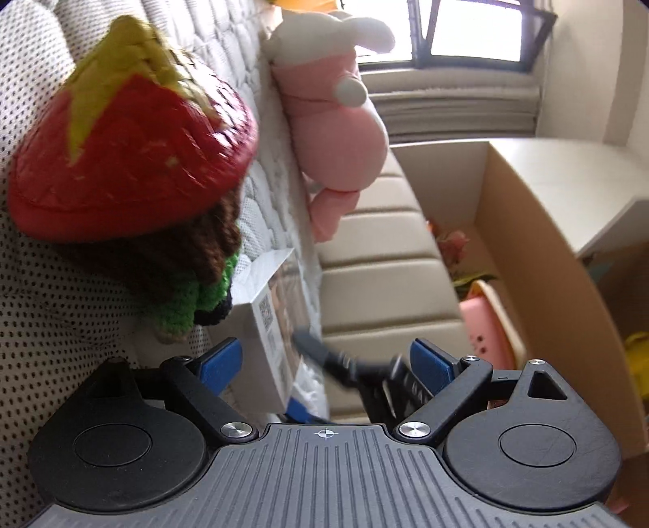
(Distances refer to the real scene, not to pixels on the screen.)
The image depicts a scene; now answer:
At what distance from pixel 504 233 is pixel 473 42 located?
4.636 feet

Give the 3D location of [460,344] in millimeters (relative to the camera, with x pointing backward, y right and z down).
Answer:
(-596, 292, 164)

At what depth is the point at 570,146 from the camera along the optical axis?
1.153 metres

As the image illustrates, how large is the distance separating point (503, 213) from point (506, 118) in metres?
1.099

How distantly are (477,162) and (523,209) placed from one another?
0.365 metres

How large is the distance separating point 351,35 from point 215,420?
550 mm

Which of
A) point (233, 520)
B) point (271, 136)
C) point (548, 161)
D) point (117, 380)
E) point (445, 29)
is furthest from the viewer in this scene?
point (445, 29)

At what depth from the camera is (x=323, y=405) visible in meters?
0.474

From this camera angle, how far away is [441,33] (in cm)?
144.0

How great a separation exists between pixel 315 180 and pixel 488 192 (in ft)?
3.655

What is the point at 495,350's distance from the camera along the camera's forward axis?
2.245ft

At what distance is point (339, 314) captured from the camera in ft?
2.181

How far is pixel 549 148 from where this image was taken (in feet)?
3.786

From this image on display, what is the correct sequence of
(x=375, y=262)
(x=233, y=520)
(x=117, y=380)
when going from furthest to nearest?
(x=375, y=262)
(x=117, y=380)
(x=233, y=520)

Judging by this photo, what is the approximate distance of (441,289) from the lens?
68.4cm

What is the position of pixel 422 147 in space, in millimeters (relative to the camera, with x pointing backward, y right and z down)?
(-1250, 438, -545)

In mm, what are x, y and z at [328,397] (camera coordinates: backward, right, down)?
(-552, 6, 249)

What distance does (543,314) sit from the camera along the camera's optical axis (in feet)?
3.280

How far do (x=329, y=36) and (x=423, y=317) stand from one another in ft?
1.929

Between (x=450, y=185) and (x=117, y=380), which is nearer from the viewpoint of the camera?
(x=117, y=380)

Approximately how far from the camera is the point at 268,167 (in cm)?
36.2

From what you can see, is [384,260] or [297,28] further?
[384,260]

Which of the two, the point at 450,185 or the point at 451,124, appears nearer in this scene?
the point at 450,185
